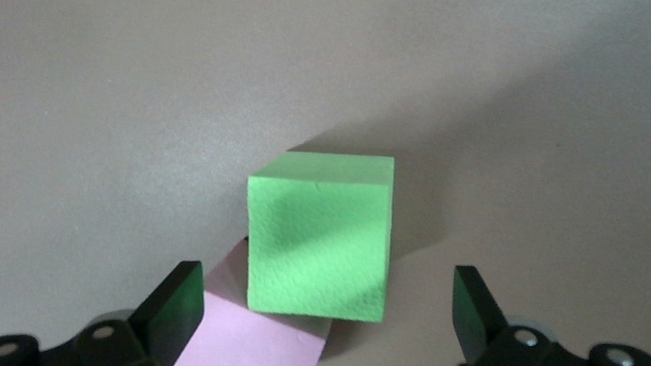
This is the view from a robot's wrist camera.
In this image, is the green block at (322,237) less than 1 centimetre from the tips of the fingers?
no
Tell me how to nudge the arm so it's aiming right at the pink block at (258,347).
Lining up the fingers on the pink block at (258,347) means moving them 3.2 centimetres left and 3.8 centimetres down.
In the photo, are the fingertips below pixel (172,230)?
Yes.
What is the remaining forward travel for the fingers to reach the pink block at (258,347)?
The axial distance from the jaws to the pink block at (258,347) is 2.0 centimetres.
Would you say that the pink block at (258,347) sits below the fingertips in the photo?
Yes.
